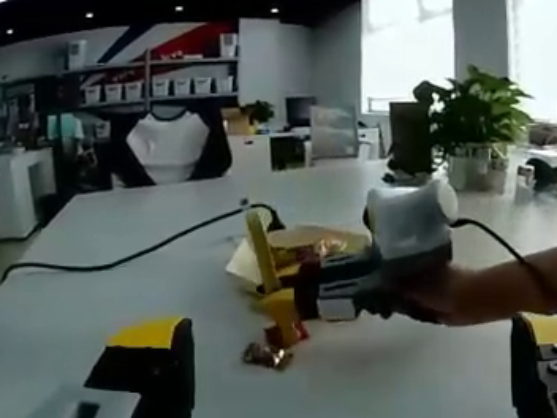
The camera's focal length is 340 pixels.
How far apart are the surface at (94, 333) and the surface at (314, 376) in real space, point to point? Reply in plain English.
Answer:
Measured point to point, the surface at (94, 333) and the surface at (314, 376) are 10.1 inches apart.
What's the range from the camera to the potted plant at pixel (472, 122)? Reply in plain English.
Answer:
Measured from the camera, the potted plant at pixel (472, 122) is 30.6 inches away.
Where along the depth axis is the surface at (94, 333), counting from the camera? Reply in plain English.
Answer:
The picture puts the surface at (94, 333) at a depth of 13.1 inches.
I'd like to know how much farther the surface at (353, 60) is than the snack at pixel (269, 350) from where the camera is. Reply in plain English.
Answer:
The surface at (353, 60) is farther from the camera than the snack at pixel (269, 350) by 148.3 inches.
Range to the surface at (307, 187)? Reply in plain English.
Answer:
Looking through the camera, the surface at (307, 187) is about 37.7 inches away.
does the surface at (314, 376) sit closer to the lens than the surface at (551, 377) does
Yes or no?
Answer:
no
closer one? the surface at (348, 29) / the surface at (363, 136)
Reply in plain English.
Answer:
Out of the surface at (348, 29) and the surface at (363, 136), closest to the camera is the surface at (363, 136).
